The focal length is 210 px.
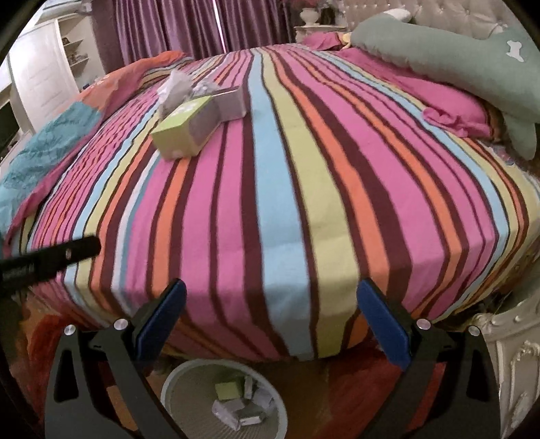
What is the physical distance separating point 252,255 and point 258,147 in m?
0.132

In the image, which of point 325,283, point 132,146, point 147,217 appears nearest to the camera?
point 325,283

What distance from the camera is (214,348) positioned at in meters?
0.221

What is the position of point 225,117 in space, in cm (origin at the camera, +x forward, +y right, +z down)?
(27.7, -6.5, -14.9)

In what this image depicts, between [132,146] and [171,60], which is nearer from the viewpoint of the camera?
[132,146]

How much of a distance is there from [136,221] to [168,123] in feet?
0.409

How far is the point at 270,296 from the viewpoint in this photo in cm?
14.3

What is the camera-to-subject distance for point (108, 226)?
0.633 feet

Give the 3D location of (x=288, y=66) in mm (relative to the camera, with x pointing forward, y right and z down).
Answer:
(498, 53, -448)

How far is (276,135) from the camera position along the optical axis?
0.242 meters

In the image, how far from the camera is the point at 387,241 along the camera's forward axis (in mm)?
144

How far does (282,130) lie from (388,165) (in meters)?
0.135

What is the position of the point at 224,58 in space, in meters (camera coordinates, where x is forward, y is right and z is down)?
(0.858, -0.244, -0.853)

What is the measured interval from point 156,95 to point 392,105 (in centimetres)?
68.7

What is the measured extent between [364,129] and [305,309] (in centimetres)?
22.5

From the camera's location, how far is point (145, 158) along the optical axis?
0.878 ft

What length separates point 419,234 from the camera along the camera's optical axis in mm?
141

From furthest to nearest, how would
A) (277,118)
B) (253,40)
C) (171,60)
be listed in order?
(253,40), (171,60), (277,118)

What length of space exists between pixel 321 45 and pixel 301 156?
946 millimetres

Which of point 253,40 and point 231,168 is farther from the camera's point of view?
point 253,40

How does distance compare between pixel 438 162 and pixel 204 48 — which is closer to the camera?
pixel 438 162

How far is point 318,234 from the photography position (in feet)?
0.512

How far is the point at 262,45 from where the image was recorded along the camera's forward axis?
1817 mm
